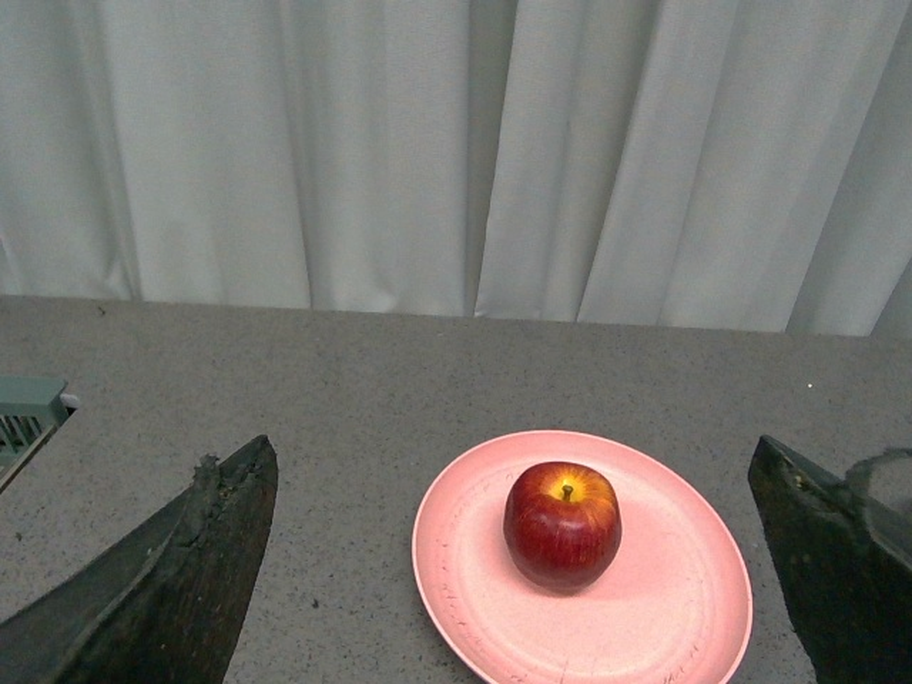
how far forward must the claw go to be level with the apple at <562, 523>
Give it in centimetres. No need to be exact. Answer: 17
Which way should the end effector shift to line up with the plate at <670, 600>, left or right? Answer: right
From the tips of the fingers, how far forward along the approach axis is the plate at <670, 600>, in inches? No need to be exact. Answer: 7
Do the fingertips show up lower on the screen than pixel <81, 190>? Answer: yes
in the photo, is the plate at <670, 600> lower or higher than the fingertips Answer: lower
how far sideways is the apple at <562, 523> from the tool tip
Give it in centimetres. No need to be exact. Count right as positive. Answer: 6
